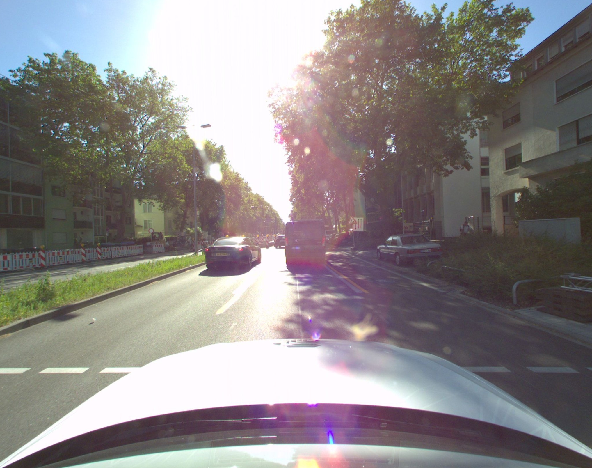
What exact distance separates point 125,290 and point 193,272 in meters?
3.92

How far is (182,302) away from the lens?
6599 millimetres

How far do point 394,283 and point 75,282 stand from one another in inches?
382

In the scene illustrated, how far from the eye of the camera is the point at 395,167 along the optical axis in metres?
19.5

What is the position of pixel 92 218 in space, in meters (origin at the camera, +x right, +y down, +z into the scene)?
(-28.23, -2.16, 38.70)

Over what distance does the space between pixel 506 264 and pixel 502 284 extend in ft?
2.55

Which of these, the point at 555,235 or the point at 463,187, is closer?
the point at 555,235

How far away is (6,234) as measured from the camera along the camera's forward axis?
27067 mm

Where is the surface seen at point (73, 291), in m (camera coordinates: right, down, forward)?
(-5.42, 1.39, 6.82)

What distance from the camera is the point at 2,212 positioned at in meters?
26.7

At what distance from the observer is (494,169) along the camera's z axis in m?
23.4

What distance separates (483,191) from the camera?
3138 cm

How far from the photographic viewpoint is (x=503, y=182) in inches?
889

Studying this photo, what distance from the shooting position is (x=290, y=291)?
7.51 meters

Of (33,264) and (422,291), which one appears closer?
(422,291)

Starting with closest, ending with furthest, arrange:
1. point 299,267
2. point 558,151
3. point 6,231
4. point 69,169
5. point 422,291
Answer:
1. point 422,291
2. point 299,267
3. point 558,151
4. point 69,169
5. point 6,231

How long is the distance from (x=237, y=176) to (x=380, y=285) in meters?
53.7

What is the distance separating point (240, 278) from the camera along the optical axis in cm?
982

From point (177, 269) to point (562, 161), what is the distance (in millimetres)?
21554

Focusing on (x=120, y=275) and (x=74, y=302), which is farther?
(x=120, y=275)

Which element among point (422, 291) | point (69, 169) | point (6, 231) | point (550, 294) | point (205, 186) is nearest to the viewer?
point (550, 294)

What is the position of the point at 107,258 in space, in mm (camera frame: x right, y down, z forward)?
(-16476, 2092, 24404)

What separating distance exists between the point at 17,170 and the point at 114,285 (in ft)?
102
